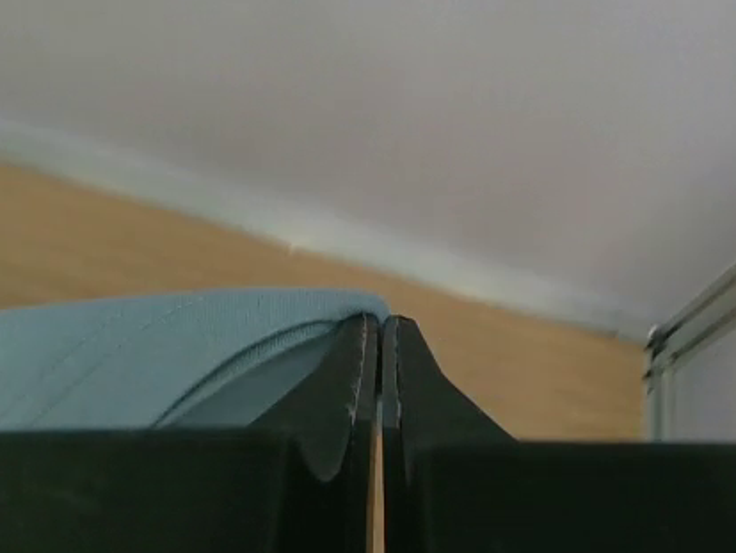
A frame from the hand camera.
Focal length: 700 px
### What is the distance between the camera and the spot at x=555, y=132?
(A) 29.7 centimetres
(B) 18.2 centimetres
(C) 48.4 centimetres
(C) 48.4 centimetres

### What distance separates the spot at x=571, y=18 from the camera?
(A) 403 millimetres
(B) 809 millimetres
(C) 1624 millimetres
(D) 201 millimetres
(A) 403 millimetres

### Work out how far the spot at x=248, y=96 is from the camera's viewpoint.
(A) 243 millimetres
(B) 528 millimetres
(B) 528 millimetres

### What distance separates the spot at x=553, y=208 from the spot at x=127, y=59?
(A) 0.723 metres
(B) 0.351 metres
(B) 0.351 metres

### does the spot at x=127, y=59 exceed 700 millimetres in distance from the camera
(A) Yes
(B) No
(B) No

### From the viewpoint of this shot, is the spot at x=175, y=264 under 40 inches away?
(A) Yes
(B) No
(A) Yes

